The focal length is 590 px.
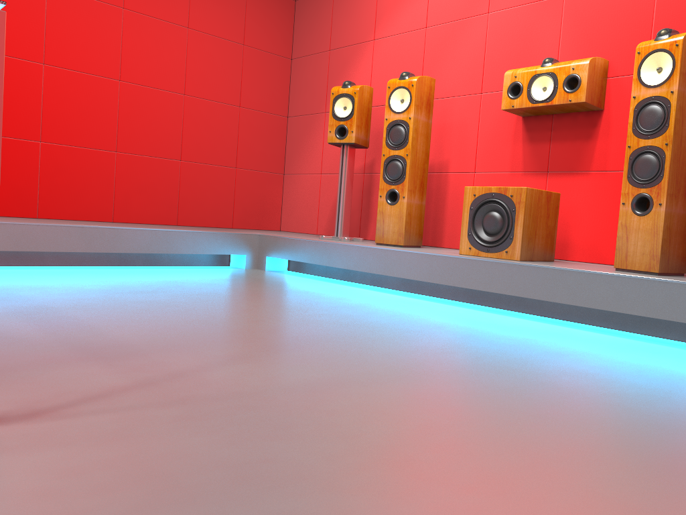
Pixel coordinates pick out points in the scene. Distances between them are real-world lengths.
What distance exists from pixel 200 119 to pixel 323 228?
1.29 m

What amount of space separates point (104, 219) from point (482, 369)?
334 cm

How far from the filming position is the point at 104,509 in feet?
2.46

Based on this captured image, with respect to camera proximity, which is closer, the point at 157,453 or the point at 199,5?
the point at 157,453

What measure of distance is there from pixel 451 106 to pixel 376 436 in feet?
10.6

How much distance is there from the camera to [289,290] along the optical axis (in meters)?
3.13

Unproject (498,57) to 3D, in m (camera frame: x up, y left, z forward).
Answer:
(1.24, -0.96, 3.69)

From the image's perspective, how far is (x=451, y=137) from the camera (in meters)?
3.94

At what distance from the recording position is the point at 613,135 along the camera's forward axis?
10.4 ft

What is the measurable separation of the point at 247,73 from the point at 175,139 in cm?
88

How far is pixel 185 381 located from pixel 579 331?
1736 mm

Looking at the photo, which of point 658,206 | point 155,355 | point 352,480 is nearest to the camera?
point 352,480

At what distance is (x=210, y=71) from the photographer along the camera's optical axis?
4.67 m

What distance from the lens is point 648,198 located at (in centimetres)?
254

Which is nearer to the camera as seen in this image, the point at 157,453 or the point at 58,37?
the point at 157,453

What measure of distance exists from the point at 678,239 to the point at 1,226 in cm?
324

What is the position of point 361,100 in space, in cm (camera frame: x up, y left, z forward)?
(103, -12, 390)

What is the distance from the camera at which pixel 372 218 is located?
4.46 meters

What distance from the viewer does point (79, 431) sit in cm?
100

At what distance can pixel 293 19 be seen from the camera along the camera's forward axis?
516 cm

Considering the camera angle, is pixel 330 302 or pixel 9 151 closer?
pixel 330 302

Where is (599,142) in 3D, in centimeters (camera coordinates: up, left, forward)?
(62, -139, 323)

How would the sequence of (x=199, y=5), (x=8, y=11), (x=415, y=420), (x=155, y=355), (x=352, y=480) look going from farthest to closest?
1. (x=199, y=5)
2. (x=8, y=11)
3. (x=155, y=355)
4. (x=415, y=420)
5. (x=352, y=480)
